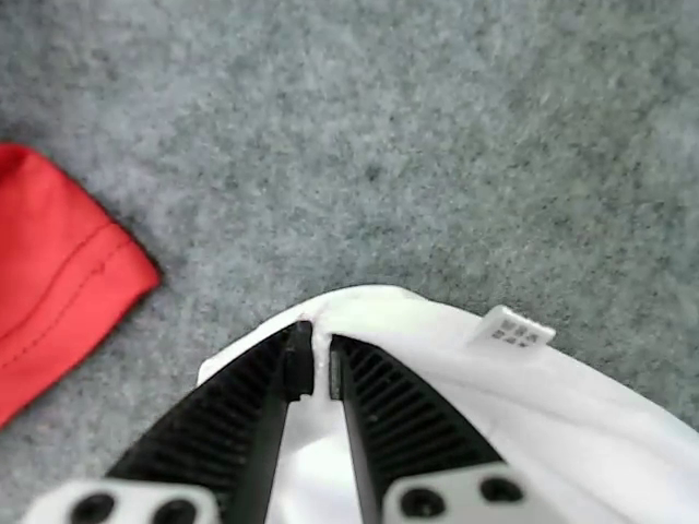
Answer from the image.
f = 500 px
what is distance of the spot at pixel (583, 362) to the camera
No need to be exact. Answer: Approx. 127 millimeters
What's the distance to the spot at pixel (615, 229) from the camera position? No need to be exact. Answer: Approx. 121 millimeters
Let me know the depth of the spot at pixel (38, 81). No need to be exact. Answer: Approx. 115 millimeters
